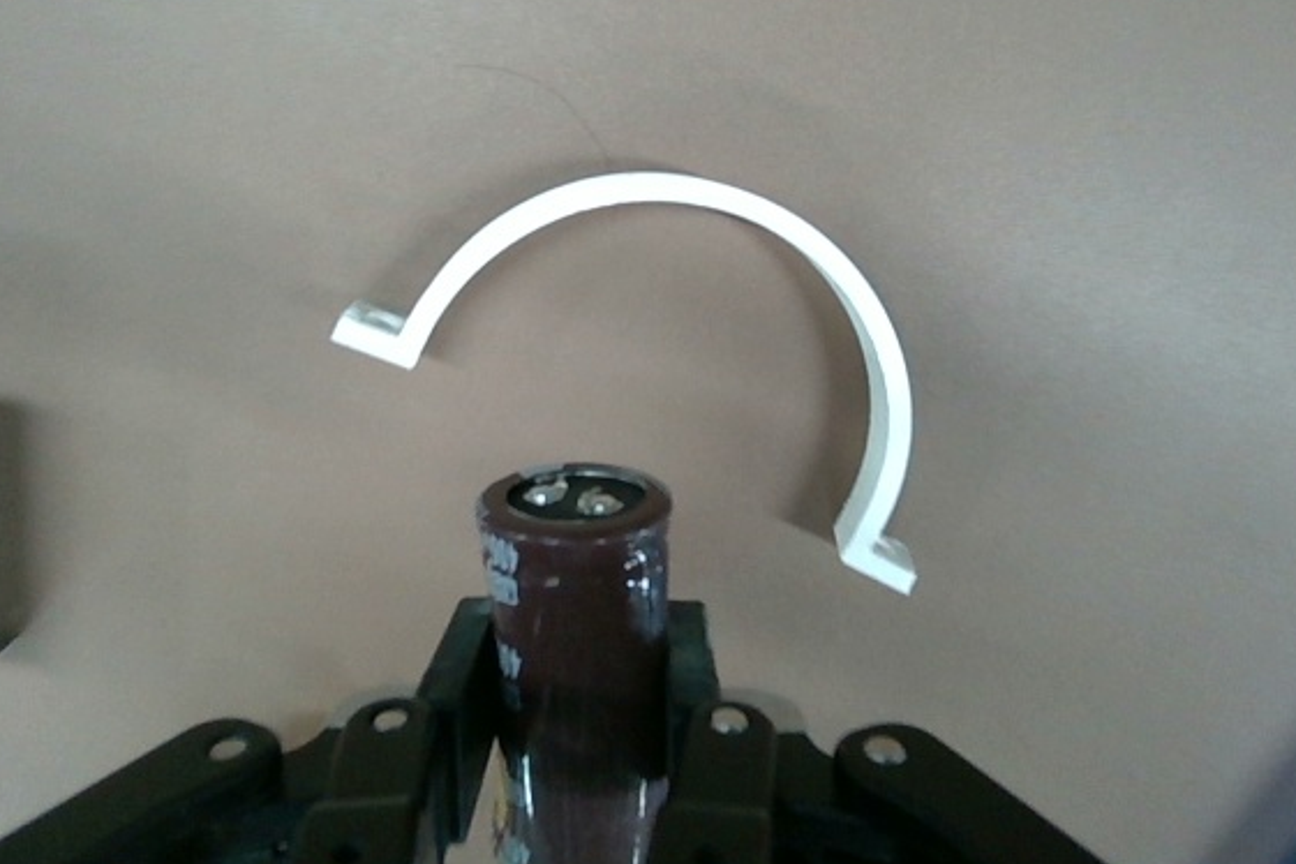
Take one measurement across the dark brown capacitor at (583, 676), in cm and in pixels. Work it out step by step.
True size ≈ 2.4 cm
Endpoints: (502, 676), (664, 676)
Size in pixels = 664 − 502 = 162 px
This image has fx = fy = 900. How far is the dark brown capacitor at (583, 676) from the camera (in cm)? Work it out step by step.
Distance = focal length × true size / size in pixels = 900 × 2.4 / 162 = 13.3 cm
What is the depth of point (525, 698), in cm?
12.9
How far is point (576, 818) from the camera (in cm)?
13.0
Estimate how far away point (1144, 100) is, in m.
0.278
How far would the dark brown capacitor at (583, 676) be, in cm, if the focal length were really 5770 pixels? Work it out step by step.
Distance = focal length × true size / size in pixels = 5770 × 2.4 / 162 = 85.5 cm
